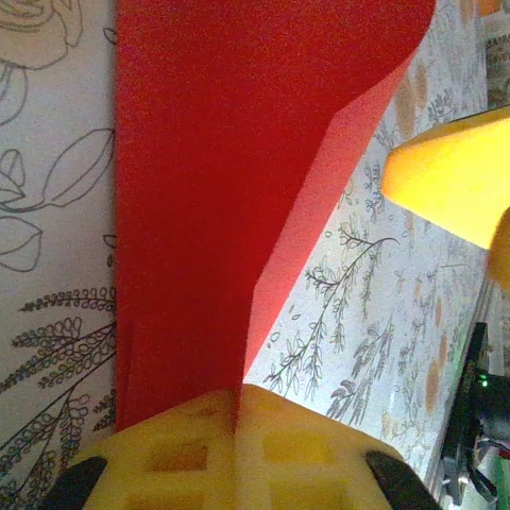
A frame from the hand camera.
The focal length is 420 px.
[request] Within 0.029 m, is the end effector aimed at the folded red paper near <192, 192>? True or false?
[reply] False
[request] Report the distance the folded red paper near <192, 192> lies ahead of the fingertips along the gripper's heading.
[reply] 15 mm
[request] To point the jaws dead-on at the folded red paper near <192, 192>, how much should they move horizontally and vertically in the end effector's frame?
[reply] Left: 9 mm, up: 46 mm
